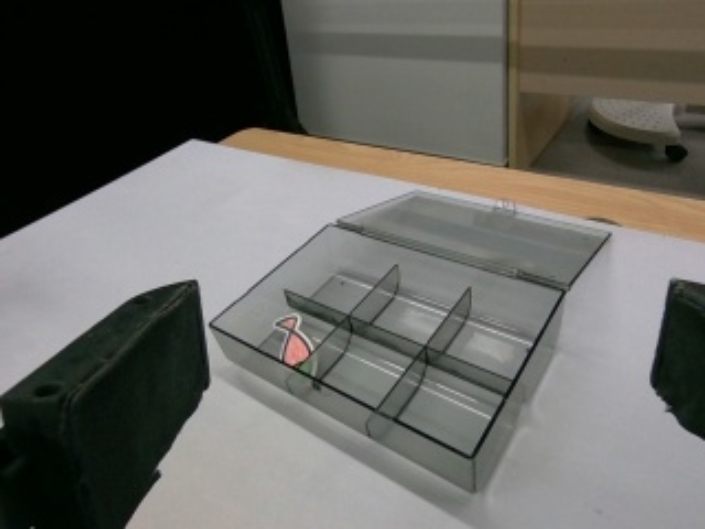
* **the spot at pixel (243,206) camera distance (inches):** 20.3
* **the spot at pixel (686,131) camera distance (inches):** 66.5
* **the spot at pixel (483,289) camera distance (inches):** 12.3
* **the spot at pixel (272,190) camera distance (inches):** 21.0
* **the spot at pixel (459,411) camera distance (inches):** 10.5
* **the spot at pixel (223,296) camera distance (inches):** 15.6
